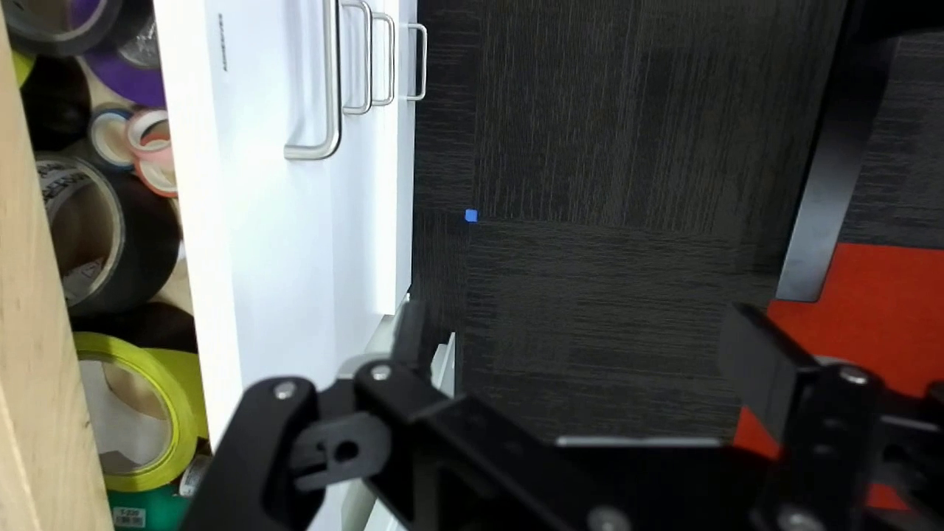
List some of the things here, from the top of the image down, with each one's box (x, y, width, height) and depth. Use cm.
1. purple tape roll: [72, 0, 93, 108], 28.8 cm
2. white drawer: [155, 0, 262, 444], 30.6 cm
3. black metal leg: [776, 0, 168, 302], 85.7 cm
4. yellow tape roll: [11, 51, 24, 35], 27.5 cm
5. black tape roll: [21, 57, 70, 94], 30.2 cm
6. blue tape roll: [87, 108, 47, 64], 31.5 cm
7. red tape roll: [134, 133, 44, 65], 30.9 cm
8. black tape roll: [36, 153, 145, 163], 29.0 cm
9. red mat: [735, 244, 209, 264], 104.9 cm
10. black tape roll: [72, 302, 125, 51], 34.3 cm
11. yellow tape roll: [74, 332, 134, 160], 32.1 cm

